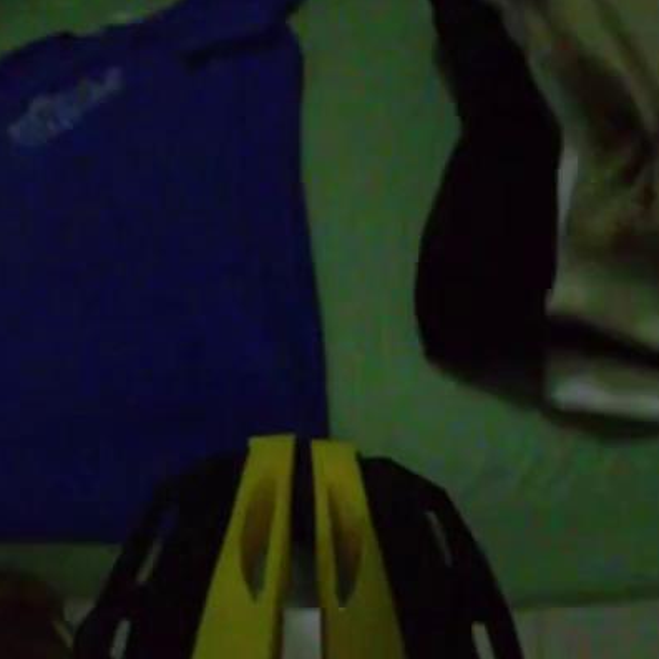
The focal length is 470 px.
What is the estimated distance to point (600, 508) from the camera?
0.664ft

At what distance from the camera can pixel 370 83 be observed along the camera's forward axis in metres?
0.352

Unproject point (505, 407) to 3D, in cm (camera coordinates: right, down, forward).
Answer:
(8.6, 3.5, 21.7)

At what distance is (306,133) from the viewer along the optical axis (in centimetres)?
32.7

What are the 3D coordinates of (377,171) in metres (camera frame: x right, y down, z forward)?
(0.031, -0.103, 0.302)

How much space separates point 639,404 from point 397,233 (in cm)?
15.9

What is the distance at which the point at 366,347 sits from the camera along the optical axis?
0.795 feet

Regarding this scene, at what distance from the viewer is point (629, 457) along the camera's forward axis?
0.669 ft

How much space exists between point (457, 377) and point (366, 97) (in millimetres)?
234

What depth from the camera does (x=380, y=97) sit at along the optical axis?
0.343m

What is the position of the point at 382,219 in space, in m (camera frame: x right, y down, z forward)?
(0.031, -0.066, 0.280)

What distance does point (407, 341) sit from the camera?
0.241 metres

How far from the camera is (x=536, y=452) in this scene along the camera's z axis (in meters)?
0.210

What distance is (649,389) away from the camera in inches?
6.74
